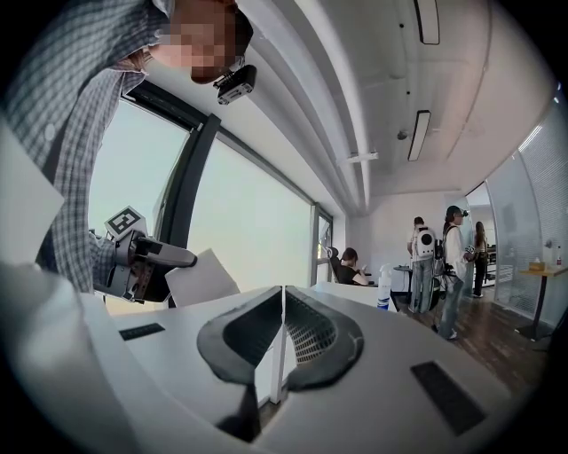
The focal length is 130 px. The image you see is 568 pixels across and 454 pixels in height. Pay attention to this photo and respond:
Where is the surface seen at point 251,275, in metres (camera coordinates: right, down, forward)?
(-0.267, 0.410, 1.026)

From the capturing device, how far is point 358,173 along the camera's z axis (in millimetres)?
2047

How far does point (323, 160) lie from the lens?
54.35 inches

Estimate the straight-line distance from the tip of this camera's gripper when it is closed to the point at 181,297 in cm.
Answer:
17.8

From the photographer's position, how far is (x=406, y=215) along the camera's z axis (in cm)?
264.7

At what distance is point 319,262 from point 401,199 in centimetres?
282.0

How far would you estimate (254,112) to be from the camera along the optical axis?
0.63m

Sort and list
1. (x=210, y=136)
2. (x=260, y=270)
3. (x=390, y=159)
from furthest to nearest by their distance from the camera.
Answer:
(x=390, y=159)
(x=260, y=270)
(x=210, y=136)

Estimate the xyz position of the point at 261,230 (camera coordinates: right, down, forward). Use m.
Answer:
(-0.203, 0.049, 1.153)

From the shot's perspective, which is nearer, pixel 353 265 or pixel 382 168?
pixel 353 265

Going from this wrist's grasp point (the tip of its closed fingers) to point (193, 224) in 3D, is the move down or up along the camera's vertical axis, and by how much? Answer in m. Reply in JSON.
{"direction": "up", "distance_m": 0.051}

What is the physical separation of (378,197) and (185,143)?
3993 millimetres

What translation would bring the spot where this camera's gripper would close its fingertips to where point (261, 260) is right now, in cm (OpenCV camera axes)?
(-19.5, 25.7, 102.1)

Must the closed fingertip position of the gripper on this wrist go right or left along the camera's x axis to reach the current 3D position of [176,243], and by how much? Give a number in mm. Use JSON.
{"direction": "left", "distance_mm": 473}

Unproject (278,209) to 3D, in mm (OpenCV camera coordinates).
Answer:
(-67, -152, 1365)

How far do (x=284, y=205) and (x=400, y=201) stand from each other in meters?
3.26

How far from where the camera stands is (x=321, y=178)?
139.5cm

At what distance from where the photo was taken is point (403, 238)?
258.9cm

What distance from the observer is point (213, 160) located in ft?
2.62

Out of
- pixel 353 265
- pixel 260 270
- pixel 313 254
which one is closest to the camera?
pixel 260 270

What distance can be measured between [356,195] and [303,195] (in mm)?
1084

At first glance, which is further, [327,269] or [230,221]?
[327,269]

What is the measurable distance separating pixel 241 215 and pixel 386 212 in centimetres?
352.6

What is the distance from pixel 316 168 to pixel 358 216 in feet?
8.78

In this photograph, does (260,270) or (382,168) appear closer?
(260,270)

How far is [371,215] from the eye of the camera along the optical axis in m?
3.16

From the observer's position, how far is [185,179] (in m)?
0.54
